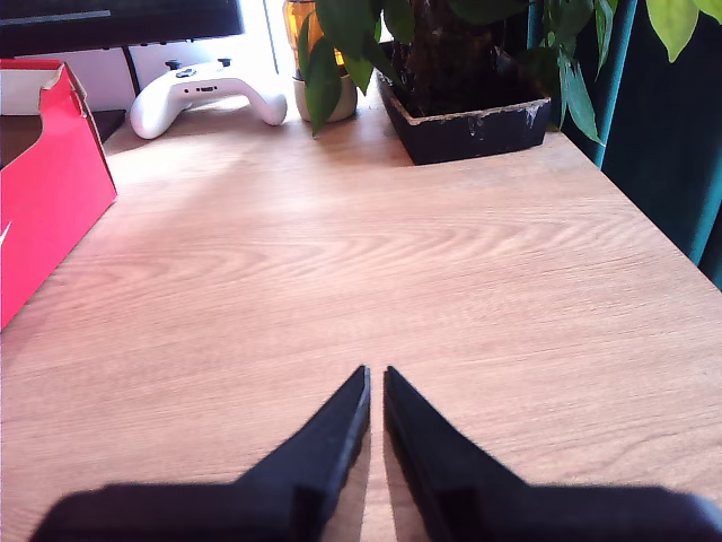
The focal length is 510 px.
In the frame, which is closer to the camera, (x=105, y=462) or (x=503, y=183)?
(x=105, y=462)

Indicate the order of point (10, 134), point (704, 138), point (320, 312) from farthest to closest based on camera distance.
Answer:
point (704, 138) → point (10, 134) → point (320, 312)

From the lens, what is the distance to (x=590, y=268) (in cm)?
31.5

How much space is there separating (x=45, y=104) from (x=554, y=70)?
39.3 cm

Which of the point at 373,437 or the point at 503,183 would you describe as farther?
the point at 503,183

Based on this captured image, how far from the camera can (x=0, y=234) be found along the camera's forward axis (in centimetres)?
30.3

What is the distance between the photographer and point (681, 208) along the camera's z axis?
608 mm

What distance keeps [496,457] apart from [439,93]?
34.5 cm

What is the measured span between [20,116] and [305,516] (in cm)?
43.0

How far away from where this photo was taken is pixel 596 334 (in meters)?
0.274

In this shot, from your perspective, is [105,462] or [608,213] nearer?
[105,462]

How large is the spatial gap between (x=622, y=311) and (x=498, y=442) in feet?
0.371

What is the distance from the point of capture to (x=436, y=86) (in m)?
0.465

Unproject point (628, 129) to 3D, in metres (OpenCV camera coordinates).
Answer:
(0.307, -0.167, 0.607)

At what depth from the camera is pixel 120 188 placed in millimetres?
446

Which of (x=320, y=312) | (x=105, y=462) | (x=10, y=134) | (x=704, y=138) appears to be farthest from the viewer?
(x=704, y=138)

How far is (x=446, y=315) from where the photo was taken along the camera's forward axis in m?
0.294

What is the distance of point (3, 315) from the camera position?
1.014 ft

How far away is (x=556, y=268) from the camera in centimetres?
31.8

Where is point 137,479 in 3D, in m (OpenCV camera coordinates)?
(-0.103, 0.093, 0.230)

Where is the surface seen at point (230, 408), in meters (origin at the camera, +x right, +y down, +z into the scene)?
(-0.068, 0.068, 0.256)

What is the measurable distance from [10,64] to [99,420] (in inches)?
10.49

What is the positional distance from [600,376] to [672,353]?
0.041 m
